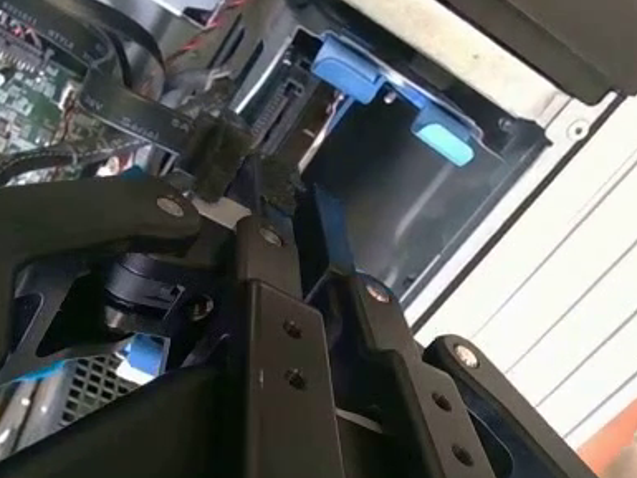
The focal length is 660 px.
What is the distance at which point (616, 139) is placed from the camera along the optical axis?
36.2 centimetres

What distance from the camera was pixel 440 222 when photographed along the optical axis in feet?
0.654

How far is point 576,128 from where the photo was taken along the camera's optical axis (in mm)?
163

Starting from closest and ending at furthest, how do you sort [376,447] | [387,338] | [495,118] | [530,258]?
[376,447], [387,338], [495,118], [530,258]

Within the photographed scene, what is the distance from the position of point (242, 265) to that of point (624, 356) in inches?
15.82

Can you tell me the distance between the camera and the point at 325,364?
0.090 m

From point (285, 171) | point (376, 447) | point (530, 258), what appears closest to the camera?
point (376, 447)

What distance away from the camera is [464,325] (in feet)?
1.346

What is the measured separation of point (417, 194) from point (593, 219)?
20.4 centimetres

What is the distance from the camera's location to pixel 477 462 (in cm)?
8.7

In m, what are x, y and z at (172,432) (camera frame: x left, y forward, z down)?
(0.017, 0.075, 0.023)

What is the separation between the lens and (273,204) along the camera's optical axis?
0.142 meters

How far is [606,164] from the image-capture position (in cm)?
36.8

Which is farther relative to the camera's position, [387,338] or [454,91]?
[454,91]

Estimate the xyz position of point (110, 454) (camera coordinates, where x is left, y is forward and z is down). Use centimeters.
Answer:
(2.2, 6.8, 2.3)

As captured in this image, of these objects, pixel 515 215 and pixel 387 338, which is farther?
pixel 515 215

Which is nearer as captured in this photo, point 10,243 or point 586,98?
point 10,243

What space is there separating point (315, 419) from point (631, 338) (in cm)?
41.2

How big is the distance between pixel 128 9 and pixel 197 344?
22.1 centimetres

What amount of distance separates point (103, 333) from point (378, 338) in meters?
0.046

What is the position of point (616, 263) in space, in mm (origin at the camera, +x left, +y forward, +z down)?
(-175, 402, 15)

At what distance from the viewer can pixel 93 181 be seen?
4.09 inches

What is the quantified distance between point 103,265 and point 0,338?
0.034 metres
